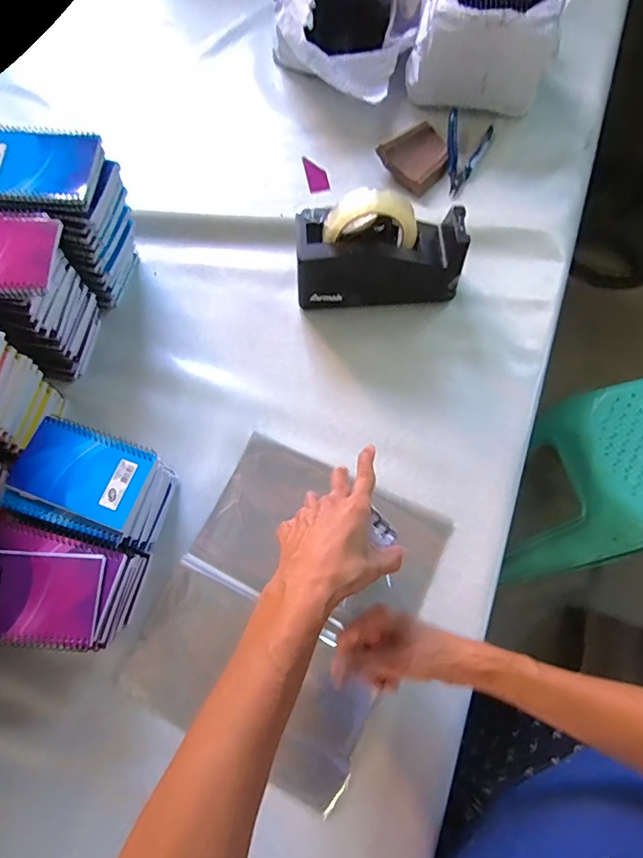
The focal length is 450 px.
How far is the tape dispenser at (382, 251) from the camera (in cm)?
53.7
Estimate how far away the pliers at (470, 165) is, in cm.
62.9
